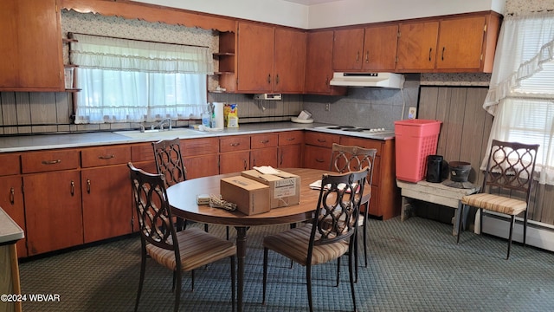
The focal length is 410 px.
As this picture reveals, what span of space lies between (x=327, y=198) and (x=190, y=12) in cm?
260

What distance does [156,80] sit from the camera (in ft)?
14.1

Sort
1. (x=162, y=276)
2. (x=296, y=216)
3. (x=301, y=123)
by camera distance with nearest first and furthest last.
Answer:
1. (x=296, y=216)
2. (x=162, y=276)
3. (x=301, y=123)

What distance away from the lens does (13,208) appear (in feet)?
9.94

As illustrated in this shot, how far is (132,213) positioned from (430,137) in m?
3.04

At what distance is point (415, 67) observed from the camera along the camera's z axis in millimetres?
4258

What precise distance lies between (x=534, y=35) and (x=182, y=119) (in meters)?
3.54

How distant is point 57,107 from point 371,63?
3.24 m

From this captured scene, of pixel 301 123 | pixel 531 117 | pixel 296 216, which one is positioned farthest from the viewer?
pixel 301 123

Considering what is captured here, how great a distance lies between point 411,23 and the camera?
4.25 meters

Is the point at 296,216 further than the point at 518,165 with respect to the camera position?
No

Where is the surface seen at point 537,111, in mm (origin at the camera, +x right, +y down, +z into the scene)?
(2361, -405, 3732)

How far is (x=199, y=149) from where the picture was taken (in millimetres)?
4023

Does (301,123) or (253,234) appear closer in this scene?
(253,234)

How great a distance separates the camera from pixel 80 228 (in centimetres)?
337

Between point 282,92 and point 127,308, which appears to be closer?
point 127,308

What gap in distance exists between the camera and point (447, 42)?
3.98 metres

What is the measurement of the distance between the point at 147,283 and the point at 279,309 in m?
0.98

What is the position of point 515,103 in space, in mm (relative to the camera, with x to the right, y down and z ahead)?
(2225, -489, 3836)

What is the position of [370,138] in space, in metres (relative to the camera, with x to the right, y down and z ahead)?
(0.98, -0.19, 4.31)

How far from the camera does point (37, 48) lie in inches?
129

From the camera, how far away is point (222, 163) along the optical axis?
423cm

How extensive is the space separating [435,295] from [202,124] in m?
2.96
